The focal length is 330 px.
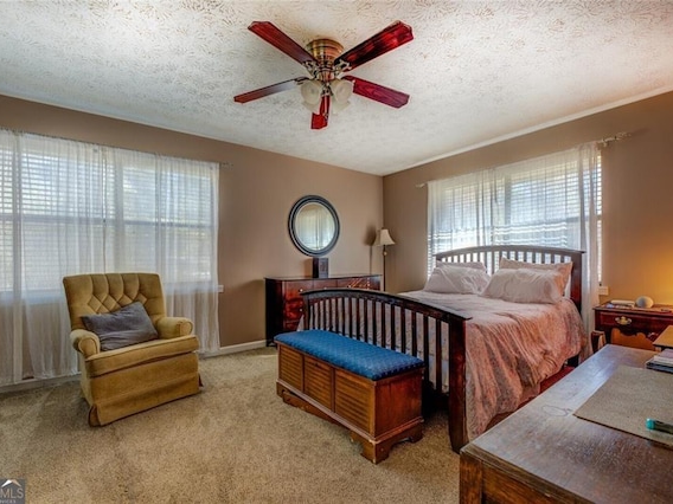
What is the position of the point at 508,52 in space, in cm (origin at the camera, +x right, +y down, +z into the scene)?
(121, -140, 234)

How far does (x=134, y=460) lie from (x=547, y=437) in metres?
2.18

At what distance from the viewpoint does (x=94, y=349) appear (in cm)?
237

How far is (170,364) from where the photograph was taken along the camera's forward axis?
2658mm

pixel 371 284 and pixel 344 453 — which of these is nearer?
pixel 344 453

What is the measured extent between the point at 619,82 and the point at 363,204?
338cm

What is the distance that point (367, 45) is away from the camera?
1.84 metres

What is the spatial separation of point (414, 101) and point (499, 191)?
177 cm

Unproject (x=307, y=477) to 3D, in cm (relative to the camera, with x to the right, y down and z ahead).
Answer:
(-16, 123, 180)

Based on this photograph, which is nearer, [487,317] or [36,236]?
[487,317]

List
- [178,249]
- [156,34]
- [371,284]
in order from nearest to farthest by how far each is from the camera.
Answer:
[156,34]
[178,249]
[371,284]

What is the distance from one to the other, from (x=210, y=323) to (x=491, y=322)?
120 inches

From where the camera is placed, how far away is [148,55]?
2.31 metres

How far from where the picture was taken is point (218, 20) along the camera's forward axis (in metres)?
1.98

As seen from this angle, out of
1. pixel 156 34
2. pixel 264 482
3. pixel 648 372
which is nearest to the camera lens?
pixel 648 372

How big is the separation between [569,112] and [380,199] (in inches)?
114

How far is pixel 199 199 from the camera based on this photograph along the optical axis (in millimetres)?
3857

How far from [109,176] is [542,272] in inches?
175

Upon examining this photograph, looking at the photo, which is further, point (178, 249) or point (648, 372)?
point (178, 249)

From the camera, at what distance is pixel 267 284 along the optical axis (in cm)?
438

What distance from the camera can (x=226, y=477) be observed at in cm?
179

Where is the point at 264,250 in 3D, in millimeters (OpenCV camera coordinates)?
(-976, -25, 4429)

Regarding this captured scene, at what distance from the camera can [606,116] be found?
331 cm
